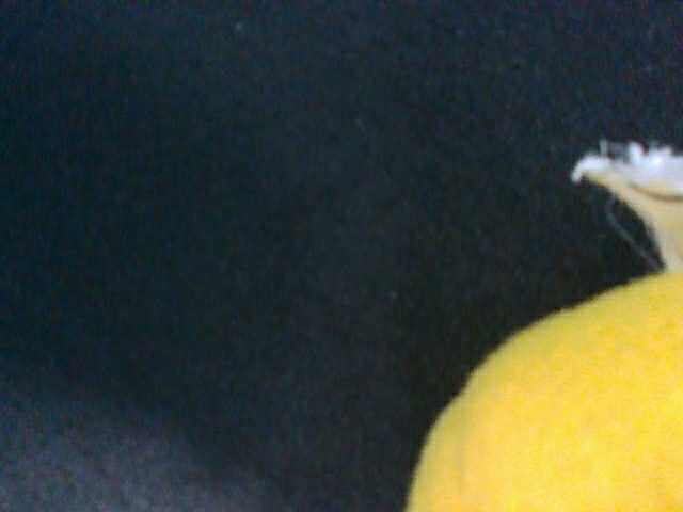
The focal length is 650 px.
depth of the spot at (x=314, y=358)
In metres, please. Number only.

0.082

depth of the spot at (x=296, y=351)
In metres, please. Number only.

0.082

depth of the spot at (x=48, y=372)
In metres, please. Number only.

0.083

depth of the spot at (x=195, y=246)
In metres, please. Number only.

0.082

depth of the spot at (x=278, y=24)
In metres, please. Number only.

0.082

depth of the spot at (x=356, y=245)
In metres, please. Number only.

0.082

